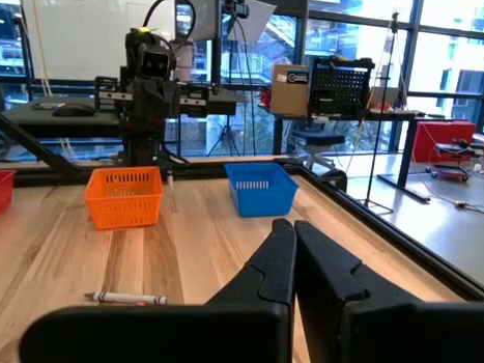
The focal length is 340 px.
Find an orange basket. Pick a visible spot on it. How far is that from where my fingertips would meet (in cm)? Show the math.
Where the fingertips would meet: at (297, 234), depth ~ 10.9 cm
Orange basket: at (112, 188), depth ~ 61.9 cm
Ahead = object depth - fingertip depth = 61.9 - 10.9 = 51.0 cm
Right of the fingertips ~ -29.5 cm
Down from the fingertips ~ 0.1 cm
Distance = sqrt(ahead**2 + right**2 + down**2) = sqrt(51.0**2 + (-29.5)**2 + 0.1**2) = 58.9 cm
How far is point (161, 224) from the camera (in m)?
0.539
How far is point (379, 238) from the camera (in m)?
0.540
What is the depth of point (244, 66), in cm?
356.3
